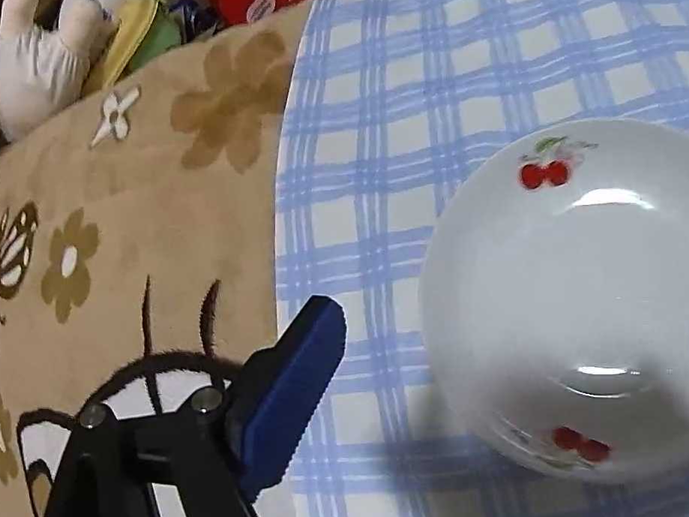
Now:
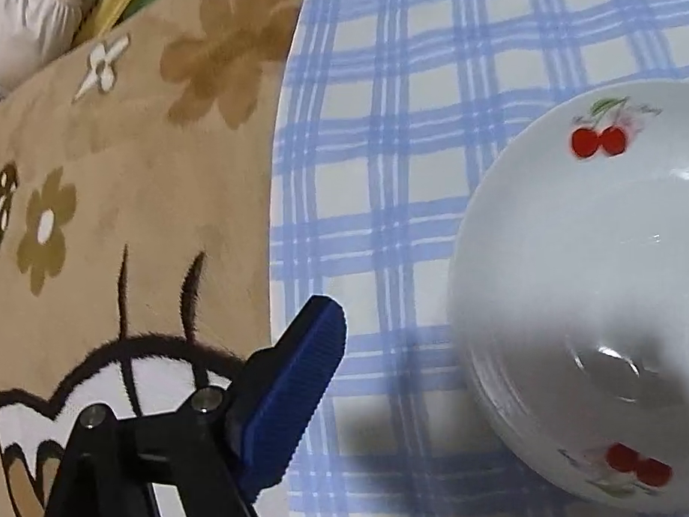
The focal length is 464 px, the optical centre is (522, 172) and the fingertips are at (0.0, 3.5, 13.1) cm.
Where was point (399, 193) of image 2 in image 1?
[380, 225]
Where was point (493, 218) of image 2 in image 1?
[454, 244]
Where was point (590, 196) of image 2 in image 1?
[538, 221]
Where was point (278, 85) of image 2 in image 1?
[277, 136]
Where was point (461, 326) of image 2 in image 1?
[430, 334]
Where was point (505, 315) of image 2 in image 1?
[467, 325]
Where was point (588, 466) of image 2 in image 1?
[536, 444]
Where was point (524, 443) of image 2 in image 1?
[487, 429]
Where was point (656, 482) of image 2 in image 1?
[595, 458]
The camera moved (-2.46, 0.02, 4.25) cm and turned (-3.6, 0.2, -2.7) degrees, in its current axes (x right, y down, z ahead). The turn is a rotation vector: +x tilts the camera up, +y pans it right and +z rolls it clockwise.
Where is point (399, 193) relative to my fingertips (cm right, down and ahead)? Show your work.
In image 1: (380, 225)
Lens distortion: too large to triangulate
Depth ≈ 21.8 cm
Right of the camera = (x − centre x) × depth ÷ focal length = (399 − 522) × 21.8 ÷ 464 = -5.8 cm
Down from the camera = (y − centre y) × depth ÷ focal length = (193 − 172) × 21.8 ÷ 464 = 1.0 cm
From the fingertips = (right, down, depth) − fingertips = (-5.8, 1.0, 21.8) − (0.0, 3.5, 13.1) = (-5.8, -2.5, 8.7) cm
Between the fingers? no
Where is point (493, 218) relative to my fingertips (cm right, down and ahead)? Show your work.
In image 1: (454, 244)
Lens distortion: small
With the camera's turn undone = (454, 244) rotated by (3.6, -0.2, 2.7) degrees = (450, 211)
Parallax in x = 450 − 493 = -43 px
Pixels from centre = 450 − 522 = -72 px
Depth = (focal length × move right − pixels from centre × move ahead) ÷ parallax = (464 × (-2.46) − (-72) × 4.25) ÷ (-43) = (-1141.44 − (-306)) ÷ (-43) = -835.44 ÷ (-43) = 19.4 cm
Right of the camera = (x − centre x) × depth ÷ focal length = (493 − 522) × 19.4 ÷ 464 = -1.2 cm
Down from the camera = (y − centre y) × depth ÷ focal length = (218 − 172) × 19.4 ÷ 464 = 1.9 cm
From the fingertips = (right, down, depth) − fingertips = (-1.2, 1.9, 19.4) − (0.0, 3.5, 13.1) = (-1.2, -1.6, 6.3) cm
Between the fingers? no
